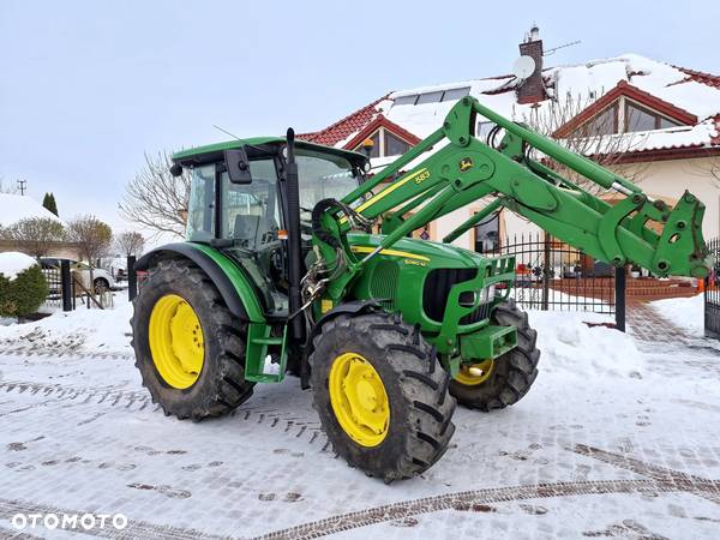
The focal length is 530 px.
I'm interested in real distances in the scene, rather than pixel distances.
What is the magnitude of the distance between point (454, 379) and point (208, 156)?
9.35 ft

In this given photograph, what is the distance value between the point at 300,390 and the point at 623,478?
3.01m

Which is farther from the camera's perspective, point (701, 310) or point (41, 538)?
point (701, 310)

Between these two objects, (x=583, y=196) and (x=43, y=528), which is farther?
(x=583, y=196)

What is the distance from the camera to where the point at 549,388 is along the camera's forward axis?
537cm

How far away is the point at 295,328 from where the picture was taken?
3.96 metres

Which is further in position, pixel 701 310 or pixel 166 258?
pixel 701 310

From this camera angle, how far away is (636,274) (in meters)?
14.3

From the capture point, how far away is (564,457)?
11.8 feet

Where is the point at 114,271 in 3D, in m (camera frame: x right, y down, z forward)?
(-15.17, 0.11, 32.84)

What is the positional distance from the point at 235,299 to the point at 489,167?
207cm

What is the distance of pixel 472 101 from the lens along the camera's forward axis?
343 cm

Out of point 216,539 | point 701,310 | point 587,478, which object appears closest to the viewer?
point 216,539

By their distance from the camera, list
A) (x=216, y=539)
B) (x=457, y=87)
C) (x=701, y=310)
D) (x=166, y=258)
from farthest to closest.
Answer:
1. (x=457, y=87)
2. (x=701, y=310)
3. (x=166, y=258)
4. (x=216, y=539)

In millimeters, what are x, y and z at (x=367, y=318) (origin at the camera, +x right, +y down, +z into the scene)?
(48, 300, 3275)

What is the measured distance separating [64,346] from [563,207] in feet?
25.3

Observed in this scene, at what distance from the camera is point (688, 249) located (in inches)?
112

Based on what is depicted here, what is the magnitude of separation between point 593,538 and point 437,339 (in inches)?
59.6

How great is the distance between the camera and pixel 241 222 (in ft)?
14.7

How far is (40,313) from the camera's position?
11.6 m

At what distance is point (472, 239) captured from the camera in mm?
16422

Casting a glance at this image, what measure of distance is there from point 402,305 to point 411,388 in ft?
2.70

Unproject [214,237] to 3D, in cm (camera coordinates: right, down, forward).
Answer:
(-126, -28, 459)
